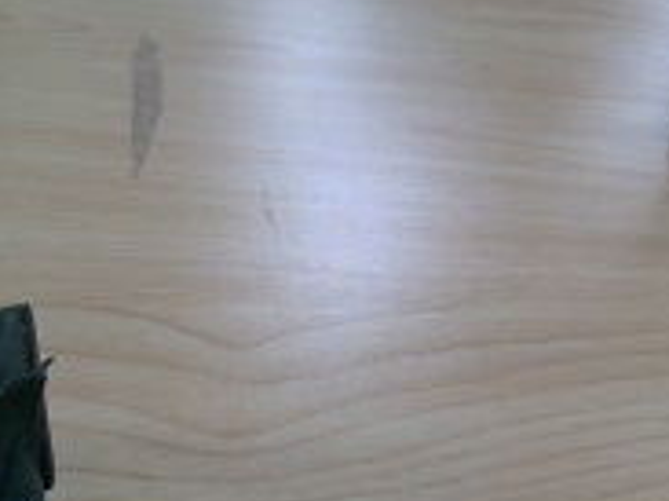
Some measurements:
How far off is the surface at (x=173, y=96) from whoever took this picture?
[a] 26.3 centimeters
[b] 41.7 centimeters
a
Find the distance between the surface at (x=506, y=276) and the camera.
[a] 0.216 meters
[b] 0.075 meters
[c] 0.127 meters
a
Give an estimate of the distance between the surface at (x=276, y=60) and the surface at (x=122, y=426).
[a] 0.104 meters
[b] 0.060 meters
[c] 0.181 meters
c
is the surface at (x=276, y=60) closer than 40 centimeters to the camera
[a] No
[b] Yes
b
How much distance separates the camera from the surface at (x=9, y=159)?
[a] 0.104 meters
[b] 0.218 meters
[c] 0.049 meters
b
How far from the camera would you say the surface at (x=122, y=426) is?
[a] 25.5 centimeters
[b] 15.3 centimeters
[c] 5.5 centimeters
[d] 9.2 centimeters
b
